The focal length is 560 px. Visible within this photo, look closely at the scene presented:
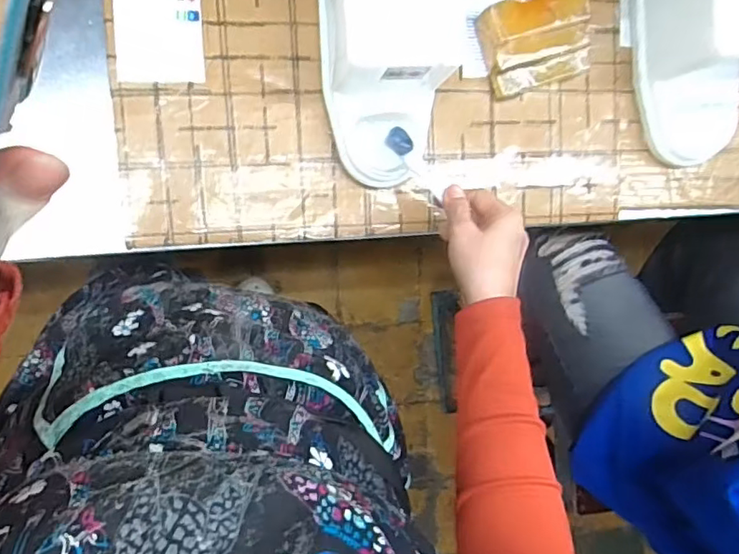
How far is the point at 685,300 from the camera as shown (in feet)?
3.02

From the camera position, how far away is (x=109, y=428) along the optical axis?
0.30 m

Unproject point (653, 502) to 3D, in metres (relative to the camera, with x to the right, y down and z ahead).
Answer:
(0.330, 0.267, 0.679)

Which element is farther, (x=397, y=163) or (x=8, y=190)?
(x=397, y=163)

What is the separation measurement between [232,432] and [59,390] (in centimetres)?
14.2

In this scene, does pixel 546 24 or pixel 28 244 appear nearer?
pixel 28 244

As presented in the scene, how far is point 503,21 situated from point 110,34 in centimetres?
36.0

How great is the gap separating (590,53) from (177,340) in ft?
1.62

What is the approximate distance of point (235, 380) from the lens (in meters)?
0.36

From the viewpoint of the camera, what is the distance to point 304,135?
1.754 feet

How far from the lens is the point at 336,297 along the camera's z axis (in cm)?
134.6

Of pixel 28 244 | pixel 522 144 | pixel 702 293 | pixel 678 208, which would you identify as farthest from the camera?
pixel 702 293

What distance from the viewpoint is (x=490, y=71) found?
56.7 centimetres

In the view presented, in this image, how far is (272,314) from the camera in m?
0.44

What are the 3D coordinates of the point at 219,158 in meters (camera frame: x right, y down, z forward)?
(-0.143, -0.110, 0.516)

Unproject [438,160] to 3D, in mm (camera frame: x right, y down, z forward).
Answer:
(65, -113, 567)

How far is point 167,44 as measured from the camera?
50.2 cm

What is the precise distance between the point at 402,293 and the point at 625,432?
746 mm

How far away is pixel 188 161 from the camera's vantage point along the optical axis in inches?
20.03

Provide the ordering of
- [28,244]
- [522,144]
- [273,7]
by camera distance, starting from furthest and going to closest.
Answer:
1. [522,144]
2. [273,7]
3. [28,244]

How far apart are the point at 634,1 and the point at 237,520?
63.9 centimetres

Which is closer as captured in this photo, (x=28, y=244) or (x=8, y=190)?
(x=8, y=190)

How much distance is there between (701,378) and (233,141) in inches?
24.82
